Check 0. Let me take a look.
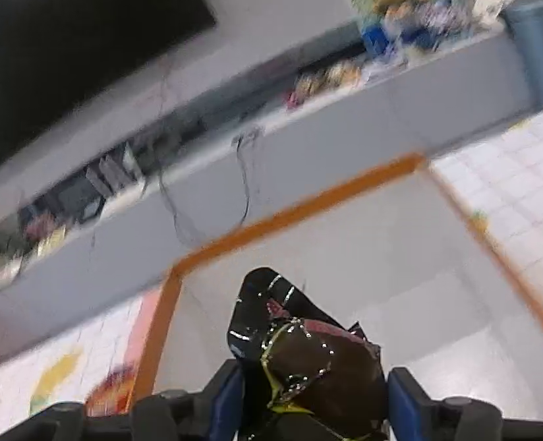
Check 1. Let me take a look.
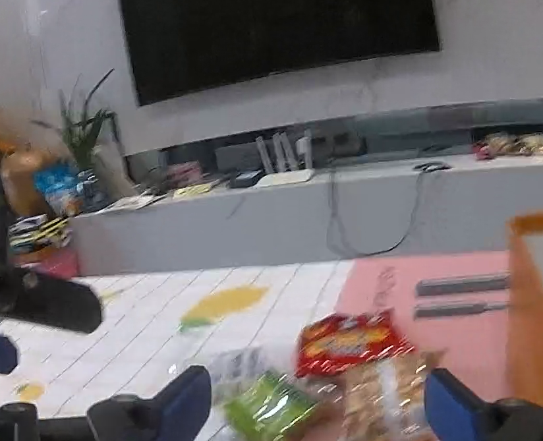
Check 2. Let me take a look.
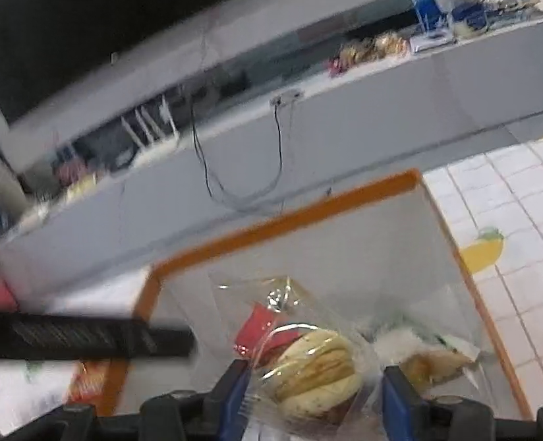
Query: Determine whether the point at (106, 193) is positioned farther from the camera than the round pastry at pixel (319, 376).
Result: Yes
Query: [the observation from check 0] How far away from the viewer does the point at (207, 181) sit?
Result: 1.65 m
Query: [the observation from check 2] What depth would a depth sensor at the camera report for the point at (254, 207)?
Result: 1.73 m
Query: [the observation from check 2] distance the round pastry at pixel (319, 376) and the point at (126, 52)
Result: 1.77 m
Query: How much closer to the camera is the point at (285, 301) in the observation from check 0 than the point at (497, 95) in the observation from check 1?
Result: 1.46 m
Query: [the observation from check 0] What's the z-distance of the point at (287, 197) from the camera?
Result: 1.68 m
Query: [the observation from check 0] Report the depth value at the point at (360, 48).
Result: 1.75 m
